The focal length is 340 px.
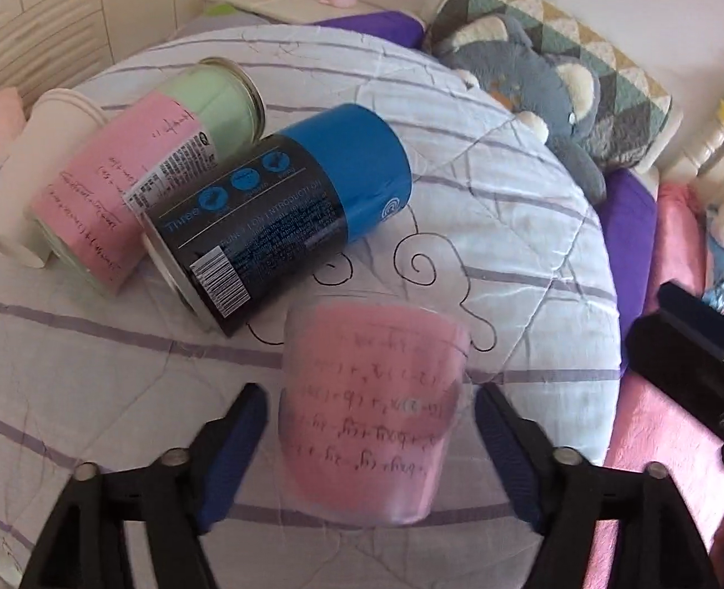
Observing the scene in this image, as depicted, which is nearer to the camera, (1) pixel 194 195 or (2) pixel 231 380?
(1) pixel 194 195

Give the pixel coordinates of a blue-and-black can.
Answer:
[276, 215]

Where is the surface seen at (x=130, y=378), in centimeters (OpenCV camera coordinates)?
(-10.9, 3.9, 13.0)

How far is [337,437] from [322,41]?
1.214 ft

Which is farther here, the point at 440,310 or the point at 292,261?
the point at 440,310

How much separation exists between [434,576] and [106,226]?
0.21m

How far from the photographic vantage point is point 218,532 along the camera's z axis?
0.11m

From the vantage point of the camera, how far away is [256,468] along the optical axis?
125 millimetres

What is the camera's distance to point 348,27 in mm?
633

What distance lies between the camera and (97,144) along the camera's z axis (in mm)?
113

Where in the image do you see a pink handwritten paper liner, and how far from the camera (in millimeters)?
[371, 421], 93 millimeters

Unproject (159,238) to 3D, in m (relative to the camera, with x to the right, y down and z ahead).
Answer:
(-0.069, -0.019, 0.102)

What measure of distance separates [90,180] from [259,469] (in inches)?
5.67

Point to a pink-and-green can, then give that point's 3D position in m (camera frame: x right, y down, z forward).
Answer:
[142,182], at (-0.097, -0.050, 0.123)

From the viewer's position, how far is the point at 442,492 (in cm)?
13.2

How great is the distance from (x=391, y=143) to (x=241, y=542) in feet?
0.61

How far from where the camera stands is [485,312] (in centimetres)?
17.9

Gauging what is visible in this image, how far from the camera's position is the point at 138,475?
65 millimetres

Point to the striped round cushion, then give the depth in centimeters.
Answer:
(98, 432), 11.4 centimeters

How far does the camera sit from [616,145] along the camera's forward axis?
0.61 metres

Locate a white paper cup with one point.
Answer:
(37, 165)

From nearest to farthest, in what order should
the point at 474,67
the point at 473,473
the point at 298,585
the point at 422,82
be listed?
the point at 298,585
the point at 473,473
the point at 422,82
the point at 474,67
